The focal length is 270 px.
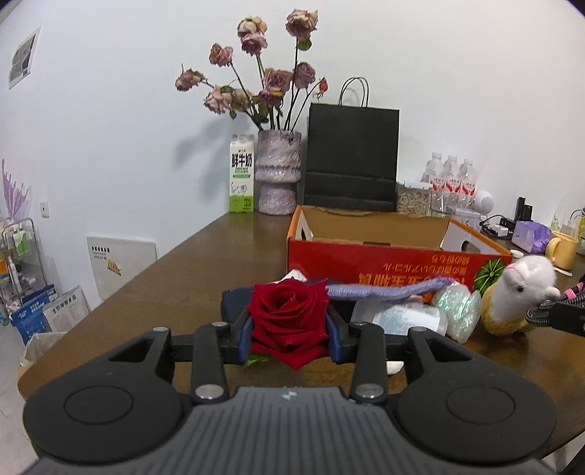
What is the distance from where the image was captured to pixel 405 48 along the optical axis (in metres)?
0.675

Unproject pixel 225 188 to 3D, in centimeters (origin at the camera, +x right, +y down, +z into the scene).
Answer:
(-22.3, -19.1, 90.4)

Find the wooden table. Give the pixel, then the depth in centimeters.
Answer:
(176,289), 34.7 centimeters

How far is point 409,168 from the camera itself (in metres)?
0.807

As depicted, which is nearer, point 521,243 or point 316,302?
point 316,302

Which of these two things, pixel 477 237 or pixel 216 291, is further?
pixel 477 237

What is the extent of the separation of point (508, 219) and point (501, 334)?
80.4 centimetres

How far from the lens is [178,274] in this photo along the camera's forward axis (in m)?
0.391

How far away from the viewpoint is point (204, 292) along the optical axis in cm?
34.7

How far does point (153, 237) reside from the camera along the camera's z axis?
99.9 cm

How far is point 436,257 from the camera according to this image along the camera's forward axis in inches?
12.24

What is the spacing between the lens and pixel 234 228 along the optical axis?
636 mm

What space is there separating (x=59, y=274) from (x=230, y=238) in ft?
4.498

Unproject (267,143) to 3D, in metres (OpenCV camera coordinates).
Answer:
(-0.064, -0.282, 0.724)

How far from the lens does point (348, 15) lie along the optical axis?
26.04 inches

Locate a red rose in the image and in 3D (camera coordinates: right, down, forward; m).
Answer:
[289, 322], at (-0.001, 0.037, 0.127)

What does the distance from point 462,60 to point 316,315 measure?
3.405ft

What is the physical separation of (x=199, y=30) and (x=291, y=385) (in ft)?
3.564

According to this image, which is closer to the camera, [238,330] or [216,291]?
[238,330]
